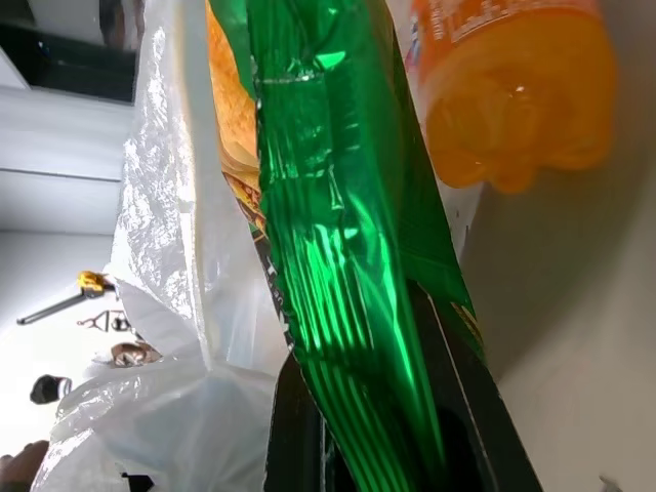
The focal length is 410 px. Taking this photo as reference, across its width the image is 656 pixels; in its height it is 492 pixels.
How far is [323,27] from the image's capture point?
0.062 meters

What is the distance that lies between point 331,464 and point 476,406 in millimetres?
23

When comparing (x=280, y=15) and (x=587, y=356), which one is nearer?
(x=280, y=15)

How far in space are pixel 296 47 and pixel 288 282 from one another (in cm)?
3.7

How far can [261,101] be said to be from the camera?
6.5 cm

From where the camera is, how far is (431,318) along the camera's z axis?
71 millimetres

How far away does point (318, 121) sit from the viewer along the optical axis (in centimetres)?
6.1

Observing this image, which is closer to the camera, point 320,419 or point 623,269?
point 320,419

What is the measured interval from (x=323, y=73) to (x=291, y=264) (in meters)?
0.030

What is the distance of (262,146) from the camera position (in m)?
0.065

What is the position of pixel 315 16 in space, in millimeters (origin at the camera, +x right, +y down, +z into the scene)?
(-1, -36, 63)

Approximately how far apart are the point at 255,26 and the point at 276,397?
60mm

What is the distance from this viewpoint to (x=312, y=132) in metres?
0.061

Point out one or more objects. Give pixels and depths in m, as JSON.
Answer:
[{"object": "green foil", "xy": [359, 309], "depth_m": 0.060}]

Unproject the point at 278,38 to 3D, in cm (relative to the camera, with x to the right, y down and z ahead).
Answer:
(-0.7, -3.3, 6.3)

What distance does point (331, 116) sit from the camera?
6.1 centimetres

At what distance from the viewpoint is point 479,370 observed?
6.6 cm
